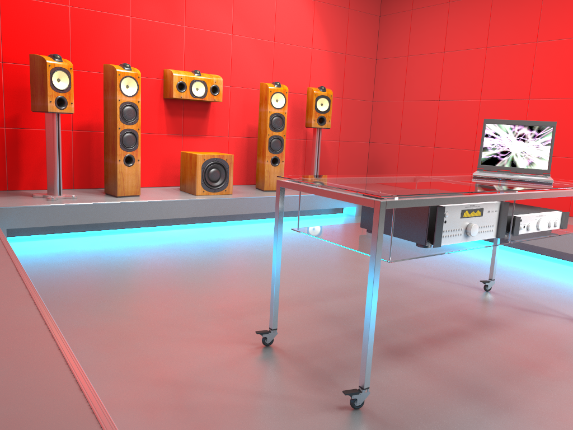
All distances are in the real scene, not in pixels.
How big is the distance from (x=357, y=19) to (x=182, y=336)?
15.8ft

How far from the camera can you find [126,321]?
2.17 metres

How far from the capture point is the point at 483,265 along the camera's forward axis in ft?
11.4

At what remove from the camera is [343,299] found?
261 centimetres

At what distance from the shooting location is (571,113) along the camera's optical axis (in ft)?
13.9

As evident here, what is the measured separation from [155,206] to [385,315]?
221 centimetres

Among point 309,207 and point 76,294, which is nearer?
point 76,294

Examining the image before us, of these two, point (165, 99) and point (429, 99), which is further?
point (429, 99)

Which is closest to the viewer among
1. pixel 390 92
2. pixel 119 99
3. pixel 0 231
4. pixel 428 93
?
pixel 0 231

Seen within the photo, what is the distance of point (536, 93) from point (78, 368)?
14.8 ft

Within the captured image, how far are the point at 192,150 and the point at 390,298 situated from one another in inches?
113

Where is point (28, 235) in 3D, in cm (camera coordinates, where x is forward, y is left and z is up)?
(360, 187, -15)

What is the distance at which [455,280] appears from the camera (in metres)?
3.07

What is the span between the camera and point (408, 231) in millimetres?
1785

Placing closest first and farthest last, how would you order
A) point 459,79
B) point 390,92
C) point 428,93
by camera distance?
point 459,79
point 428,93
point 390,92

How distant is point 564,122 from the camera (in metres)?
4.29

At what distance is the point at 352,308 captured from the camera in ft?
8.18

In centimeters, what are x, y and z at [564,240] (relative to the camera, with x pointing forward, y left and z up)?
(357, -200, -18)

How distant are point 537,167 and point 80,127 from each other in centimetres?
353

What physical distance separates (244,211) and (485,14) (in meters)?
3.04

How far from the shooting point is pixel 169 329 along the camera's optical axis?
2117mm

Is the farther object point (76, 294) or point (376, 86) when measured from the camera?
point (376, 86)

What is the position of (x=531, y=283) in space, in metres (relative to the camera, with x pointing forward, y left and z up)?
(3.10, -1.53, -0.43)
